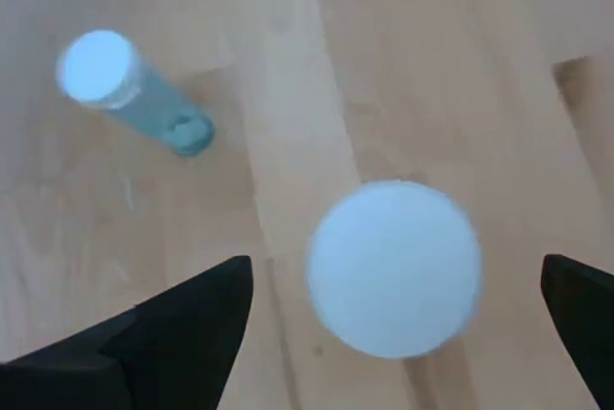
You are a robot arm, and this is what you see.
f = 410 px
How far away from the viewer does the small pale-blue bottle sit?
Looks like 133mm.

I'm wondering whether the white cap @ [393, 270] is less wide than 80mm. True or false?
True

What's the depth of the white cap @ [393, 270] in this frame?
The camera is 103mm from the white cap @ [393, 270].

What is the direct line distance between the white cap @ [393, 270] and the small pale-blue bottle @ [109, 80]?
Roughly 112mm in a straight line.

